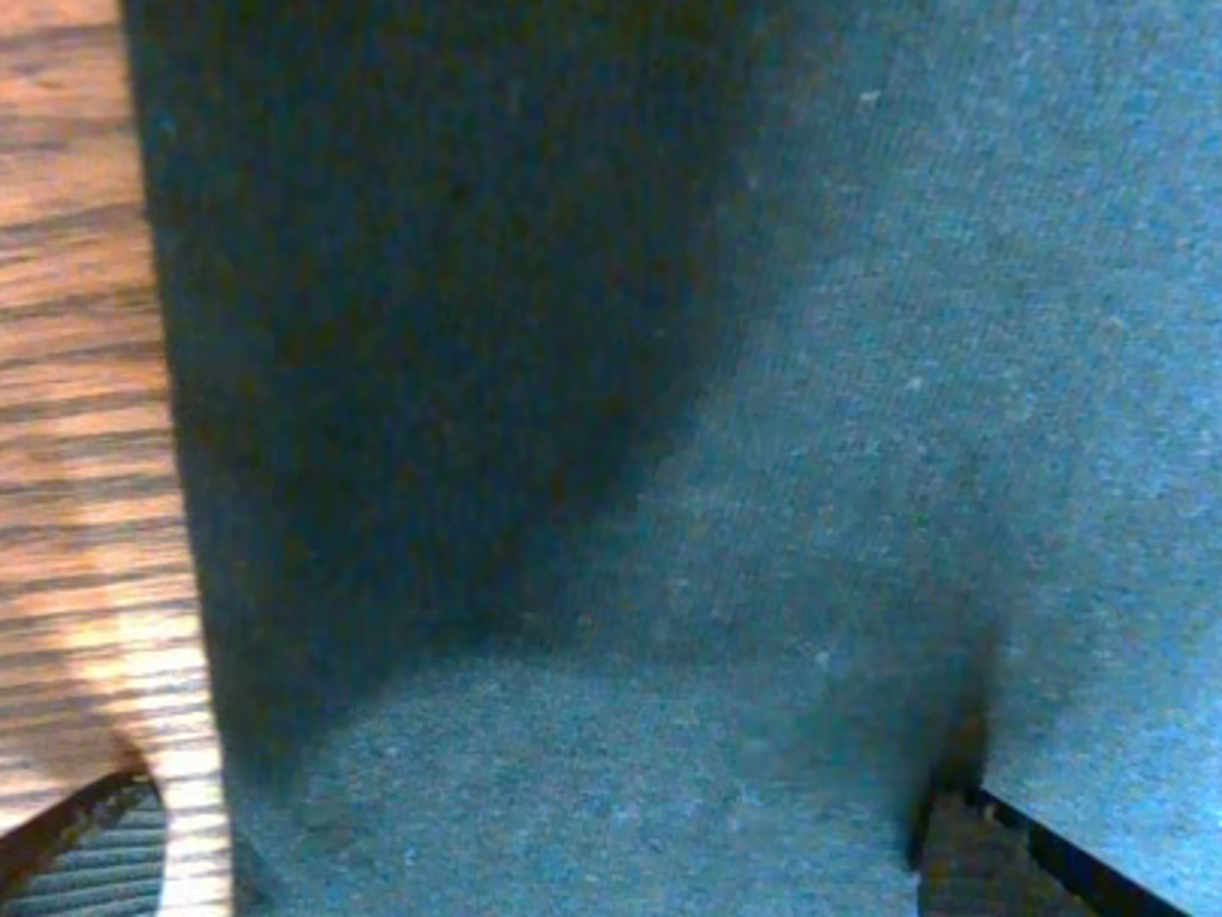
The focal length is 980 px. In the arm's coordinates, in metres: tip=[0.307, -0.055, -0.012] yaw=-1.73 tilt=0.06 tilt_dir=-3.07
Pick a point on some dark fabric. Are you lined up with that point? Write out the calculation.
Dark fabric: pixel (828, 306)
Going straight down, the gripper lands at: (537, 826)
Offset right in the picture ≈ 0.020 m
Offset up in the picture ≈ 0.053 m
Picture right, in the arm's axes = (cos(yaw), sin(yaw)) = (cos(-1.73), sin(-1.73)) = (-0.159, -0.987)
Picture up, in the arm's axes = (-sin(yaw), cos(yaw)) = (0.987, -0.159)
Move = offset right × picture right + offset up × picture up = 0.020 × (-0.159, -0.987) + 0.053 × (0.987, -0.159) = (0.049, -0.028) m
Target = tip + move = (0.307, -0.055) + (0.049, -0.028) = (0.356, -0.083) m
Distance to move = √(0.049² + (-0.028)²) = 0.056 m
Lined up (within 0.02 m)? 0.056 ≥ 0.02, so no
